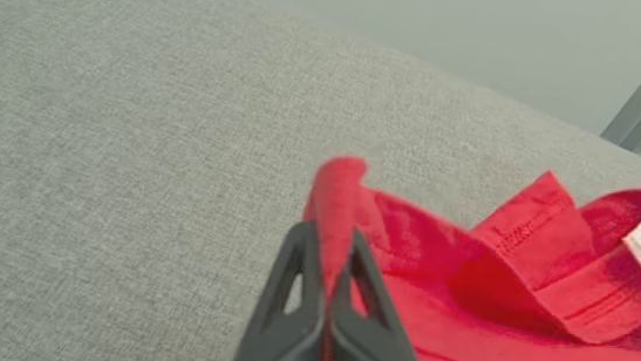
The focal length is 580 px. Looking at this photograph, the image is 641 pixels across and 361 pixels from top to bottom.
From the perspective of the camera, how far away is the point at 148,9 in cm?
32.1

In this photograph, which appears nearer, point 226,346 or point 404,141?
point 226,346

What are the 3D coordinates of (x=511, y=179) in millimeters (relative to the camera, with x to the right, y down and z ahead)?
(102, 0, 307)

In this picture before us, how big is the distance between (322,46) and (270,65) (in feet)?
0.169

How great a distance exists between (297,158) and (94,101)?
0.091 metres

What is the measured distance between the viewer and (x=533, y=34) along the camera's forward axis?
0.664 metres

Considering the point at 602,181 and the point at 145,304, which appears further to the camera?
the point at 602,181

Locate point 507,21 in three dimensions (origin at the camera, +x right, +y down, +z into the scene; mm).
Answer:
(211, -178, 658)

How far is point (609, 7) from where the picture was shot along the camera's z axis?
0.640 meters

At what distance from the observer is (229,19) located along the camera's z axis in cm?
34.2

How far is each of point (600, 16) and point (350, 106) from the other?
1.536ft

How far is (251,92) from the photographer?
0.291 meters

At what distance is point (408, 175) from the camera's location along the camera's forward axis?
27.7 cm

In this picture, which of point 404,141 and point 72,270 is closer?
point 72,270

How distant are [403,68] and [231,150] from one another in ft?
0.535

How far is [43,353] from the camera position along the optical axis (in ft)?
0.529

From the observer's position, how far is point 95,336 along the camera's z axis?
0.169 m
